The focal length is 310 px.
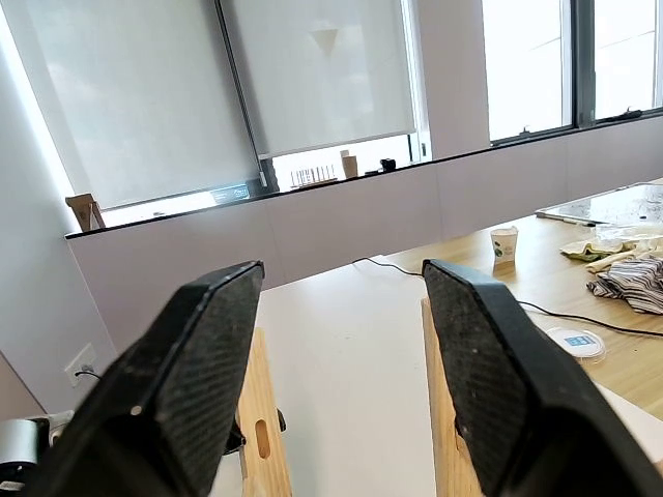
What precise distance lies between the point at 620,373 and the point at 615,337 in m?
0.095

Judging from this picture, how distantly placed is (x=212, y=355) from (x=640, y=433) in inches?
19.83

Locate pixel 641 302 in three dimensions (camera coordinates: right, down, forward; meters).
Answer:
(0.554, 0.082, 0.569)

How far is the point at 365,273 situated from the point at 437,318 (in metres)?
0.894

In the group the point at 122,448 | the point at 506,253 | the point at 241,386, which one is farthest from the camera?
the point at 506,253

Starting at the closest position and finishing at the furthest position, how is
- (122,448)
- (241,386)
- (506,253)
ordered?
(122,448)
(241,386)
(506,253)

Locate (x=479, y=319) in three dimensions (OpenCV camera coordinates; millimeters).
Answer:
(29, 13, 66)

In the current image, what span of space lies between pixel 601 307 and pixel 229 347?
75.3 cm

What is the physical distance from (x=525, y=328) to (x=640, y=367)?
58.4 cm

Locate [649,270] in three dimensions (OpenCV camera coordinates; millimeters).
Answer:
(604, 25, 605)

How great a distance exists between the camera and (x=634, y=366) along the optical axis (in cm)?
46.0

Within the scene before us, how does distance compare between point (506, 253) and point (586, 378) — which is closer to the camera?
point (586, 378)

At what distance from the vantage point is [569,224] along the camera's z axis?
1.068m

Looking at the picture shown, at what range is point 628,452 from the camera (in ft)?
0.145

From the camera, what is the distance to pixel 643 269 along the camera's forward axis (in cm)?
61.2

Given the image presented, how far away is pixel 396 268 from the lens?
967 mm

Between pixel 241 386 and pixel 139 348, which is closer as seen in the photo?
pixel 139 348

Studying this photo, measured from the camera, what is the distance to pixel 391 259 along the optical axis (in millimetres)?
1064

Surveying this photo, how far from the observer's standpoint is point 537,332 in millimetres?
61

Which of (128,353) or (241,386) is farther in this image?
(241,386)

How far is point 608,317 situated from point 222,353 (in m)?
0.726

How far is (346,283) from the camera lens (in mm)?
943

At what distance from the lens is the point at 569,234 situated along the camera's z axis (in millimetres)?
969
